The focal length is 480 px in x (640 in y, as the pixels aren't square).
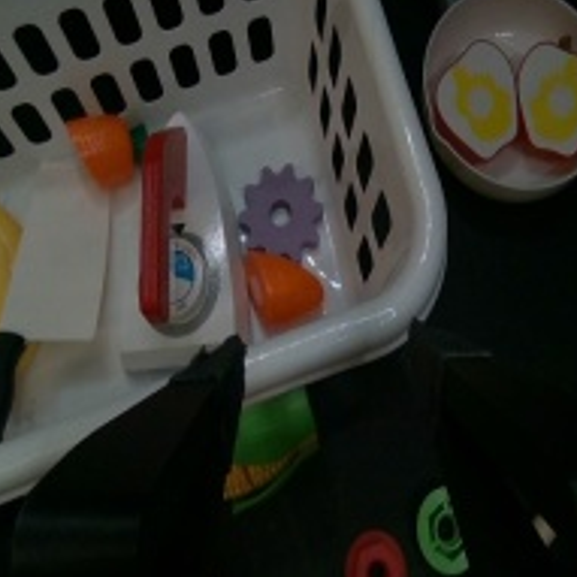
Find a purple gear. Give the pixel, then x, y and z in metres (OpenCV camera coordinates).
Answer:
(285, 206), at (-0.002, -0.039, 0.308)

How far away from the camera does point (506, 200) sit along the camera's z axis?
29.2 cm

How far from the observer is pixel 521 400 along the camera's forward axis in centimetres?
9.3

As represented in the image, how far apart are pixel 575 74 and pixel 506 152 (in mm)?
55

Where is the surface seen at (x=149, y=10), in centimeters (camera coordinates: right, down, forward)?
(-7.9, -11.8, 27.1)

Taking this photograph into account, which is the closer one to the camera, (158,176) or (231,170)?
(158,176)

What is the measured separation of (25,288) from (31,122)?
0.091m

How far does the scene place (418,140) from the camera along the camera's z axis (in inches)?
7.67

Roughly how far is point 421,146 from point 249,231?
13.8 centimetres

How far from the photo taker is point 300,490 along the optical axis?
27.5 cm

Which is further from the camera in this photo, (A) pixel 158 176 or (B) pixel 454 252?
(B) pixel 454 252

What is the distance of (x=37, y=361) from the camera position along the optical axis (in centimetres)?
29.6

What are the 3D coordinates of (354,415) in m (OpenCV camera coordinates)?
(0.040, 0.057, 0.282)

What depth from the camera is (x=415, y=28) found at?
1.108ft

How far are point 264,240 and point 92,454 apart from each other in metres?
0.221

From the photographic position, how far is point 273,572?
26.6cm

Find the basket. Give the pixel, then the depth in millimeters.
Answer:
[370, 122], 222 millimeters

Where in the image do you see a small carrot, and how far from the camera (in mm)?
(104, 140), 299 mm

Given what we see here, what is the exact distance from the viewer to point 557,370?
10.98 inches

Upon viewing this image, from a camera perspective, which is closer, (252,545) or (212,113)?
(252,545)
